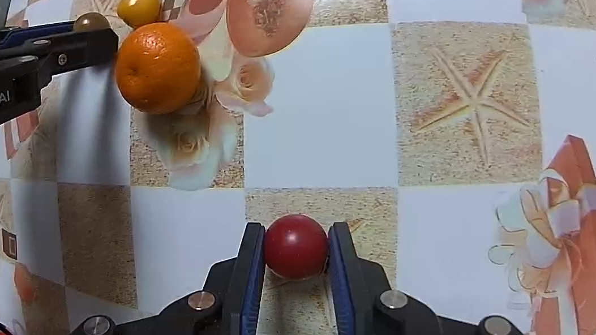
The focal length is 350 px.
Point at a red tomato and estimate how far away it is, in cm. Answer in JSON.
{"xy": [295, 244], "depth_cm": 10.7}
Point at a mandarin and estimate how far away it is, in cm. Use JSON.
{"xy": [157, 63], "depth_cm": 12.4}
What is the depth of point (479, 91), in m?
0.123
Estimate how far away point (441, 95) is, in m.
0.127
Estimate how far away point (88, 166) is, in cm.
16.9
